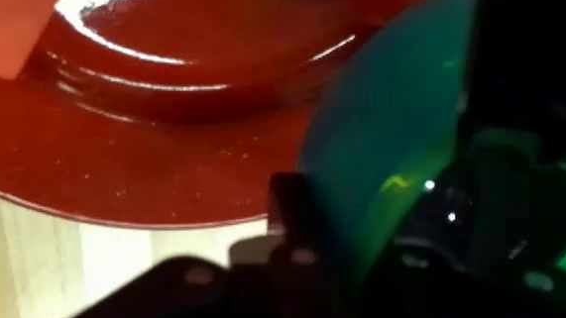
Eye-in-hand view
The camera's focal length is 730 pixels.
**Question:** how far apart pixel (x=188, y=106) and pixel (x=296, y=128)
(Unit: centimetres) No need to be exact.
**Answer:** 4 cm.

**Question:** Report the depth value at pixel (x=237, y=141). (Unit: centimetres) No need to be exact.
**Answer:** 25 cm.

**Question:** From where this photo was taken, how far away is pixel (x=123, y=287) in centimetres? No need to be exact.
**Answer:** 11 cm.

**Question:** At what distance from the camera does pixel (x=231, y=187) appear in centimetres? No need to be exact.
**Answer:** 25 cm.

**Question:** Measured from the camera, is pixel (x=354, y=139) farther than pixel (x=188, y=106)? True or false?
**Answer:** False.

